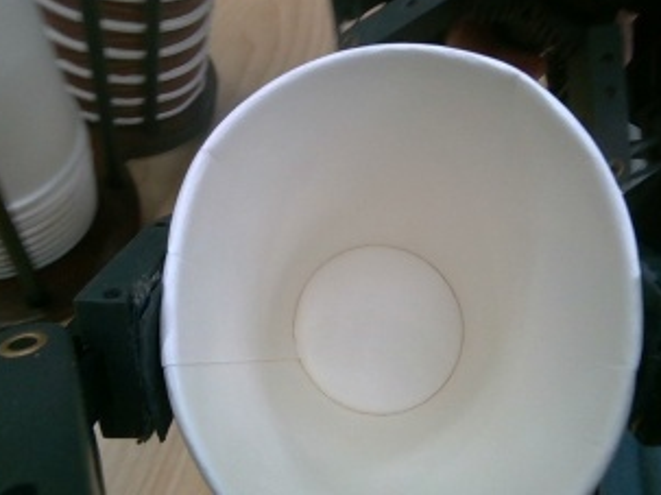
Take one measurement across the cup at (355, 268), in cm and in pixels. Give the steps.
Actual span ≈ 6.7 cm
Opposite edges: (164, 268), (638, 268)
Apparent span = 638 - 164 = 474 px
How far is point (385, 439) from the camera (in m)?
0.087
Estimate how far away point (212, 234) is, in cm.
7.5
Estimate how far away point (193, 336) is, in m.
0.072
